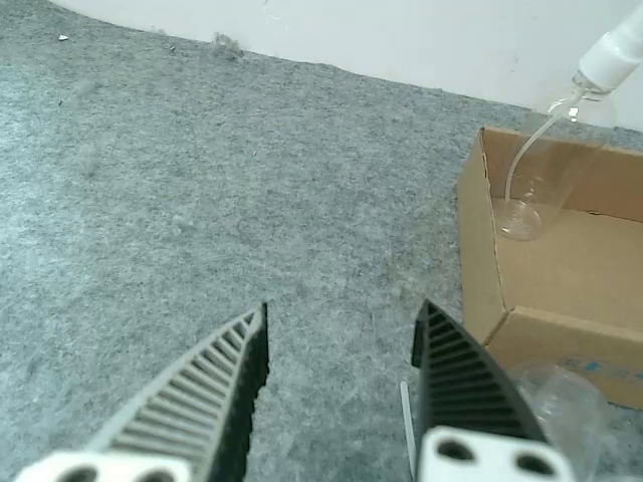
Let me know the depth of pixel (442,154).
42.8 centimetres
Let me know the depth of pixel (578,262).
35.7 centimetres
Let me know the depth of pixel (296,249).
32.6 centimetres
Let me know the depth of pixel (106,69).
46.2 centimetres
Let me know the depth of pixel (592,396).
24.6 centimetres
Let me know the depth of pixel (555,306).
32.4 centimetres
